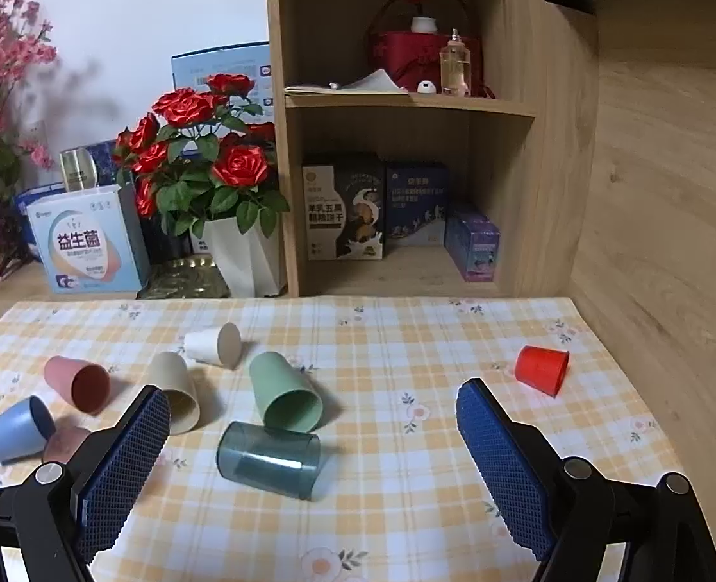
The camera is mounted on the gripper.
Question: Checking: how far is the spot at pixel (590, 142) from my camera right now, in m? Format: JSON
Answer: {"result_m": 0.58}

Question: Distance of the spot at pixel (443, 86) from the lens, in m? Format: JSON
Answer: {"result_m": 0.63}

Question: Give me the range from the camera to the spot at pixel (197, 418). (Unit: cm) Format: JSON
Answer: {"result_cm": 43}

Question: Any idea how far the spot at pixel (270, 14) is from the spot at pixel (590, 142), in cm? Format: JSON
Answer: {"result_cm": 57}

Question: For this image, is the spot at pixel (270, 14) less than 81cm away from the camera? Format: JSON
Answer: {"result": true}

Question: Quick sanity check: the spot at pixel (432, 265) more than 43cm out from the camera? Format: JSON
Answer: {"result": true}

